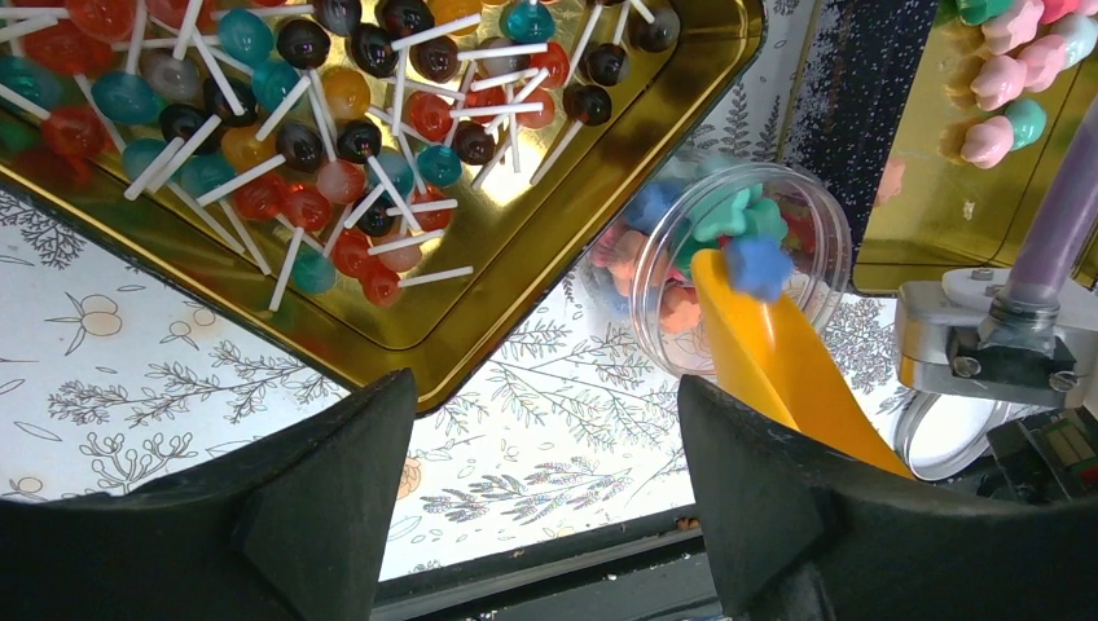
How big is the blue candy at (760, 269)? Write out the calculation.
True size: about 2.3 cm
Edge pixels: (728, 269), (793, 269)
Size in the image = 793 - 728 = 65 px
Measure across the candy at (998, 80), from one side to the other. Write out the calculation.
True size: about 2.1 cm
Edge pixels: (987, 61), (1010, 100)
Size in the image = sqrt((1010 - 987)^2 + (100 - 61)^2) = 45 px
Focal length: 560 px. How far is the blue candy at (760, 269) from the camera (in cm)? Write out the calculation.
Depth = focal length * true size / size in the image = 560 * 2.3 / 65 = 19.8 cm
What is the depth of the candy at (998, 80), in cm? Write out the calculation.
Depth = focal length * true size / size in the image = 560 * 2.1 / 45 = 26.1 cm
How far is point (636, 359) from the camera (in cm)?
26.6
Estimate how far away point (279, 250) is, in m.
0.191
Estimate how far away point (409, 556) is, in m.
0.268
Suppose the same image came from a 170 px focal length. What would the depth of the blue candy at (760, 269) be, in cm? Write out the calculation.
Depth = focal length * true size / size in the image = 170 * 2.3 / 65 = 6.0 cm
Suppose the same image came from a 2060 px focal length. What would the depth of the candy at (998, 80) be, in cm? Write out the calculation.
Depth = focal length * true size / size in the image = 2060 * 2.1 / 45 = 96.1 cm
